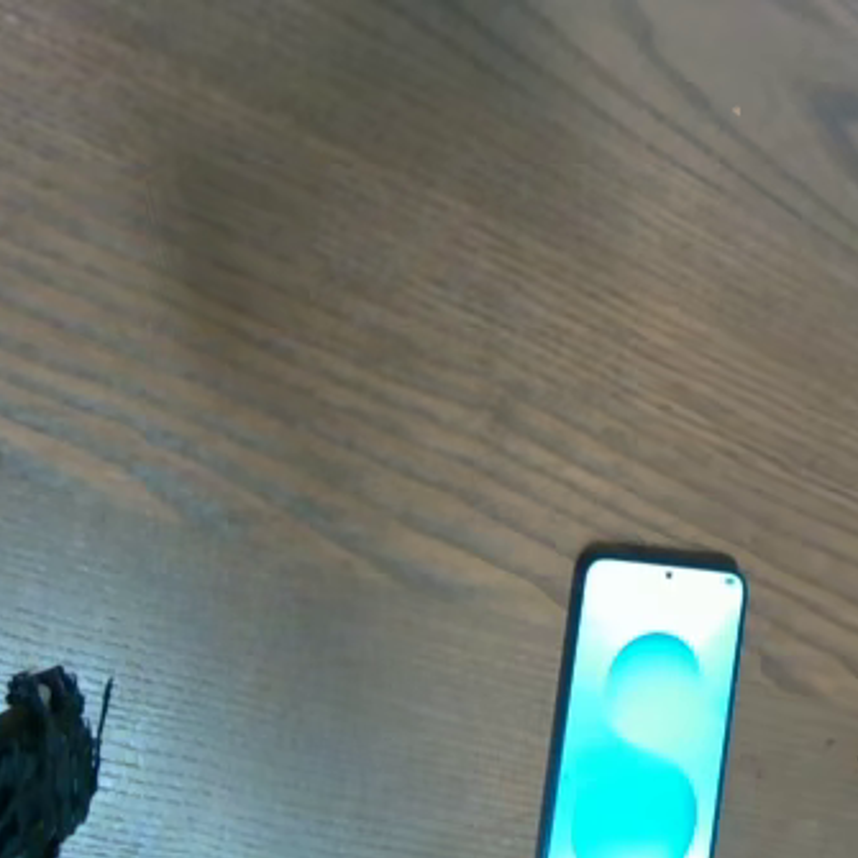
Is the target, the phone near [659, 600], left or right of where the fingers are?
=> Right.
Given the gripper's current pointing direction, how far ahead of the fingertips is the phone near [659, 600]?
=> ~19.7cm.
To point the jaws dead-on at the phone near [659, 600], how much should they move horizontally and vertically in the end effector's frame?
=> Right by 7.0cm and down by 11.9cm.
